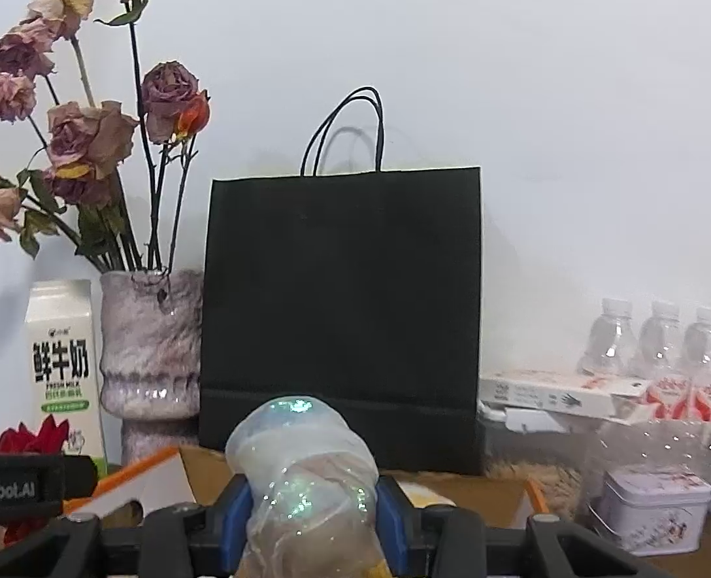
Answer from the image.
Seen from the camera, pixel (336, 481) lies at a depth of 12.0 centimetres.
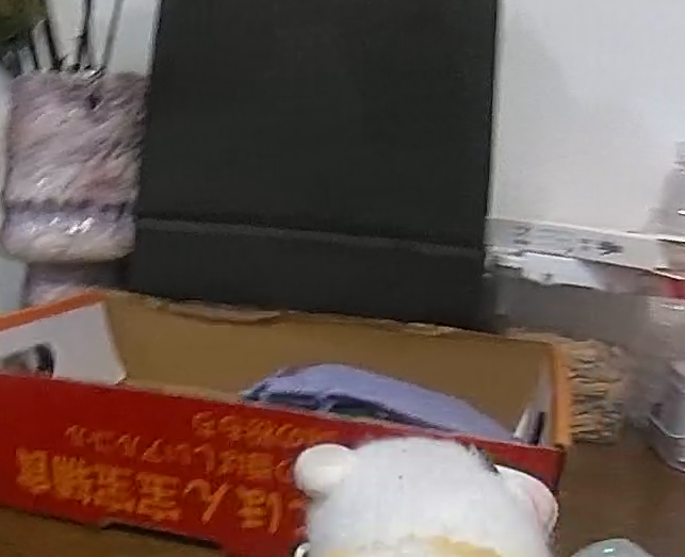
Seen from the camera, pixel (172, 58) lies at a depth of 56.0 centimetres.
